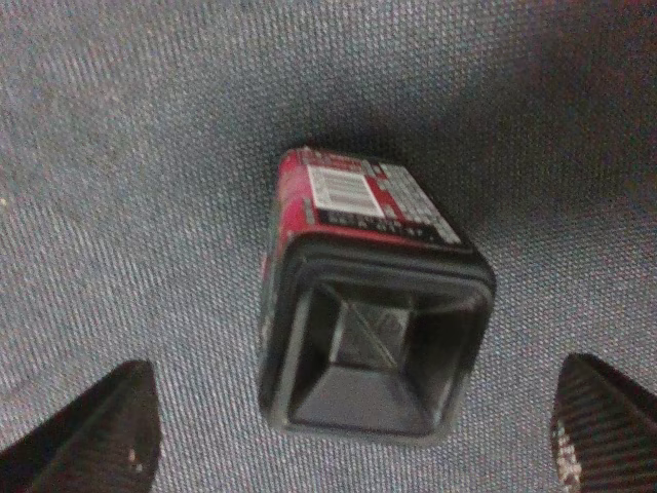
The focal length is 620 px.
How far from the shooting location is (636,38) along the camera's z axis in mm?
183

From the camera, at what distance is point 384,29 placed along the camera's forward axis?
17.5 cm

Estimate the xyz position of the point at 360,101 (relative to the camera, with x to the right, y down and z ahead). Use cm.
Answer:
(0.8, -4.4, 18.2)

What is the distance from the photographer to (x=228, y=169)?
0.186 metres

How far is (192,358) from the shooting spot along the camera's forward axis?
20.9 centimetres

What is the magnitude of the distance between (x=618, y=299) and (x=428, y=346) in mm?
122

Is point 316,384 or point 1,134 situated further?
point 1,134

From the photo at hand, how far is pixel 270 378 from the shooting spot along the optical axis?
0.125m

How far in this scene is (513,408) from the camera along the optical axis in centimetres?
23.0

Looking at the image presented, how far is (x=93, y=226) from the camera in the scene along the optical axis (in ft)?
0.619

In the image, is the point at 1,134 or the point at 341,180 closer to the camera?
the point at 341,180

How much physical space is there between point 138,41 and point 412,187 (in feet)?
0.276

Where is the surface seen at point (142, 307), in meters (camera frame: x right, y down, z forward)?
(-0.062, 0.018, 0.201)

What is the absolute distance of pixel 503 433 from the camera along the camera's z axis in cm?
23.3

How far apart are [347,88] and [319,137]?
0.016m

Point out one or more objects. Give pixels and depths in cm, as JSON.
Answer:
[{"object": "upright box", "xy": [374, 339], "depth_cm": 12.2}]

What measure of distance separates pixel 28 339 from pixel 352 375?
12.7cm

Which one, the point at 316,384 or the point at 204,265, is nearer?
the point at 316,384
